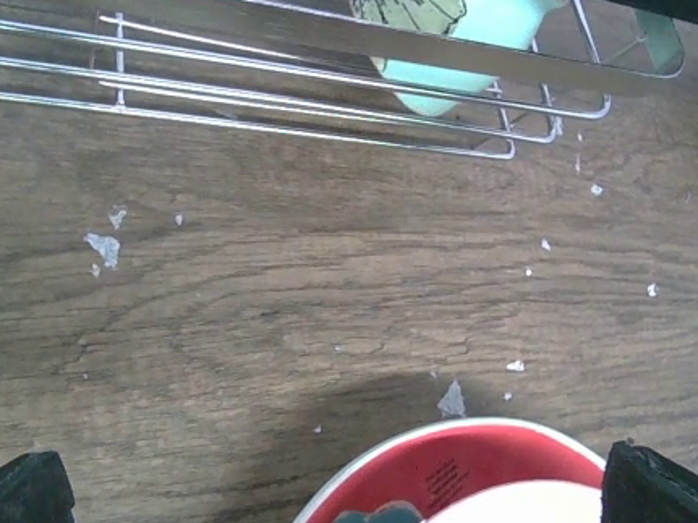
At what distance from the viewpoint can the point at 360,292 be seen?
0.947ft

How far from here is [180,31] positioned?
29.7cm

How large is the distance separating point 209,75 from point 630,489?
26.2 centimetres

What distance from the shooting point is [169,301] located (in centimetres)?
25.0

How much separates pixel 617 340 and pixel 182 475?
0.240 metres

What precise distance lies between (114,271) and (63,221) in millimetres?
28

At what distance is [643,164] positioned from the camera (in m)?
0.412

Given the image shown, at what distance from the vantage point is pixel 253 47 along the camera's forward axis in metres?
0.311

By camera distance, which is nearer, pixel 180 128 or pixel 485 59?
pixel 485 59

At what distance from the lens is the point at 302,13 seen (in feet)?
0.585

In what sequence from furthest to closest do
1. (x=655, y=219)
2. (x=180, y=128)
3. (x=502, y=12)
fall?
(x=655, y=219), (x=180, y=128), (x=502, y=12)

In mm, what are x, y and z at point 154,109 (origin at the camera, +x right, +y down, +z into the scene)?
(-86, -67, 277)

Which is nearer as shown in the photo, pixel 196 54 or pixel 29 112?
pixel 29 112

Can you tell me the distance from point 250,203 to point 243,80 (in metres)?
0.066

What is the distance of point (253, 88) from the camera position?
0.995 feet

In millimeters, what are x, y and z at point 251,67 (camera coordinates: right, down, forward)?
(-48, -95, 307)

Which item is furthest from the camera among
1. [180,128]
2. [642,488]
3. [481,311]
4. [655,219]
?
[655,219]

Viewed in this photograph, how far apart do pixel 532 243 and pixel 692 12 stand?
16.3cm

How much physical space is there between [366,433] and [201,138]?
0.147 metres

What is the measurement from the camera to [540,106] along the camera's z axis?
381 mm

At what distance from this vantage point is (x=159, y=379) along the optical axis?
0.780 ft

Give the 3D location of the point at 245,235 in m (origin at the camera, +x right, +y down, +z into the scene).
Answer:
(-0.045, -0.011, 0.274)

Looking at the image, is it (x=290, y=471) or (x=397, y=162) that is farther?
(x=397, y=162)
